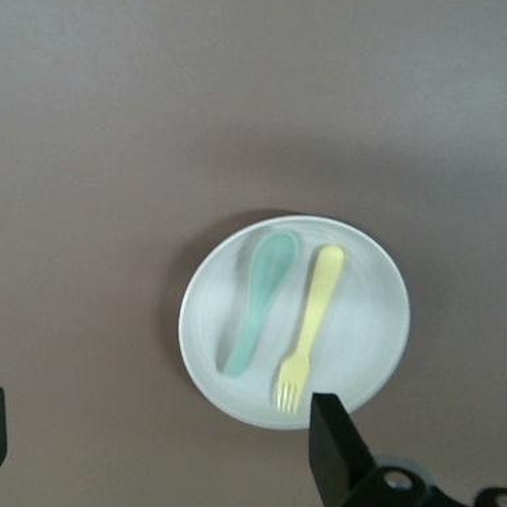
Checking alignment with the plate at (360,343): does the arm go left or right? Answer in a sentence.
With respect to the fingers, the plate is located on the right.
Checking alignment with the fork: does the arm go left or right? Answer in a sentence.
With respect to the fingers, the fork is located on the right.
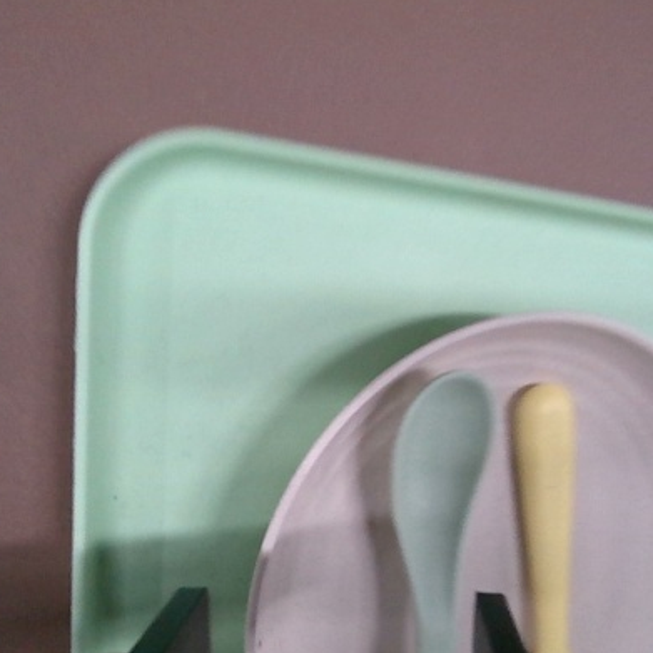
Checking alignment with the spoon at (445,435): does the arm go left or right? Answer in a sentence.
With respect to the fingers, the spoon at (445,435) is located on the right.
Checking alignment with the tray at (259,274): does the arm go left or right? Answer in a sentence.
With respect to the fingers, the tray at (259,274) is located on the left.
